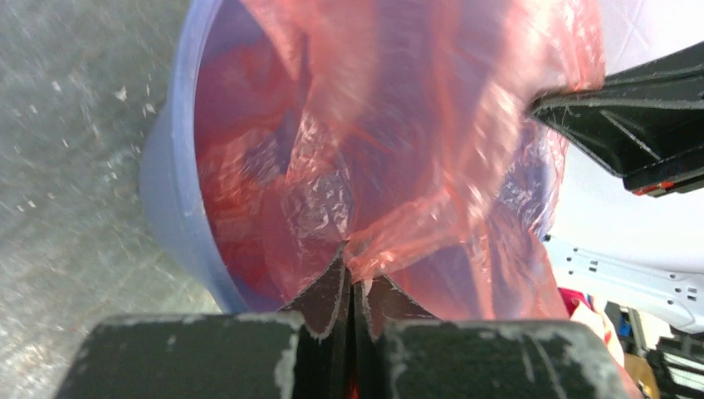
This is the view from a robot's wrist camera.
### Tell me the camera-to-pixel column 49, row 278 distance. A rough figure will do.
29 centimetres.

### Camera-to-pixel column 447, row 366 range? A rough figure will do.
3 centimetres.

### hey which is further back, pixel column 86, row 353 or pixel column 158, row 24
Pixel column 158, row 24.

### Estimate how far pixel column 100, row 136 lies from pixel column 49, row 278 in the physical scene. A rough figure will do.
13 centimetres.

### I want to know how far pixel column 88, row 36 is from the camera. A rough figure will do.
31 centimetres.

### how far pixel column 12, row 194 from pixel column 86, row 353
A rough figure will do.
35 centimetres.

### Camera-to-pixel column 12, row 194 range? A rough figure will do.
28 centimetres.

